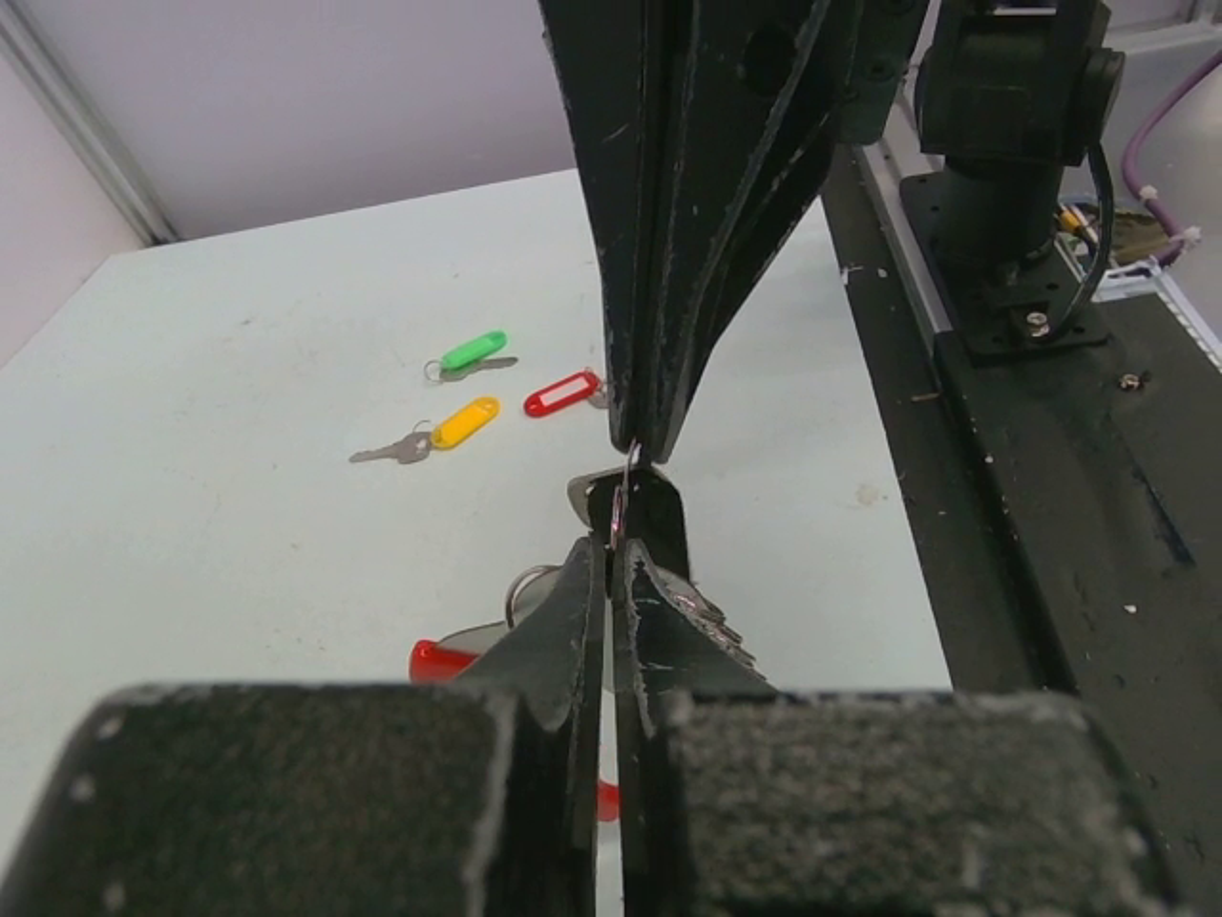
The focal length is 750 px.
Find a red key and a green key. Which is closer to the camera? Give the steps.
Red key: at (583, 383), depth ≈ 45.9 cm
Green key: at (485, 344), depth ≈ 50.7 cm
Comparison: 45.9 < 50.7
Closer to the camera: red key
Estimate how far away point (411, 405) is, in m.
0.485
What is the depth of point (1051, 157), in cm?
36.3
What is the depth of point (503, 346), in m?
0.508
